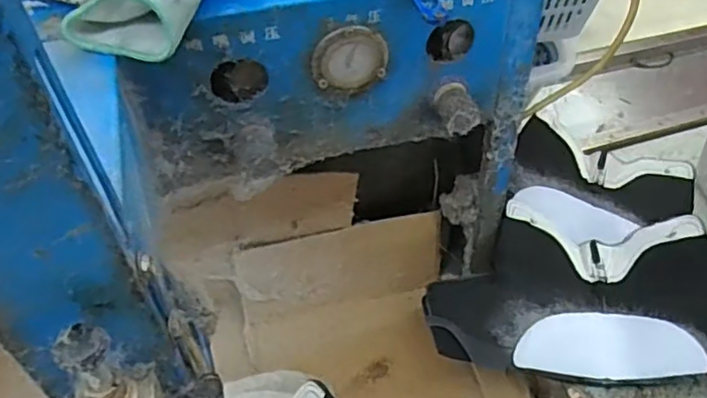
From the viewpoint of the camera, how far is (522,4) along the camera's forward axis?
47.6 cm

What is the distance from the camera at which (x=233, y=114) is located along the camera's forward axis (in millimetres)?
472

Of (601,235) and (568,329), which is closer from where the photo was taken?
(568,329)

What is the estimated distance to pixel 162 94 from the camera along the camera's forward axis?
0.447 m

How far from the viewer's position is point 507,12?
0.478 metres

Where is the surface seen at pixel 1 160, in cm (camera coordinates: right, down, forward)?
(-11.4, -1.3, 22.1)

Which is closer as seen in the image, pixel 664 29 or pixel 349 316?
pixel 349 316

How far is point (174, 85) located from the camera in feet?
1.459

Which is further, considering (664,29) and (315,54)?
(664,29)

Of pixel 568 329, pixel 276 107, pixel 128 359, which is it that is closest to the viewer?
pixel 128 359

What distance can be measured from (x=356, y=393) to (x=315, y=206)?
215 millimetres

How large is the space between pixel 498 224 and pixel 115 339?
0.458 metres

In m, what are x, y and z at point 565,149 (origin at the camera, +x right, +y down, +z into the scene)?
(0.288, -0.068, 0.818)

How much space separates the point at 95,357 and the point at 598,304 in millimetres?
529

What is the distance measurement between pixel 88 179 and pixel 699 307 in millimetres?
596

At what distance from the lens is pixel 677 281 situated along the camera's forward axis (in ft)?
2.101

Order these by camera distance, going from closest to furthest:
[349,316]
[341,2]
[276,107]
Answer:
[341,2] < [276,107] < [349,316]

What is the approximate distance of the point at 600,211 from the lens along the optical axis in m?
0.728

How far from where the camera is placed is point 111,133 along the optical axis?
0.347m

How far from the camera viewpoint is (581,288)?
2.186ft

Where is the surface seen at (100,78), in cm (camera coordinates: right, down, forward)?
(-14.3, -7.0, 37.7)

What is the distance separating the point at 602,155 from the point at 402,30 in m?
0.462

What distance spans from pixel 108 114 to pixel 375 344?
48.7cm
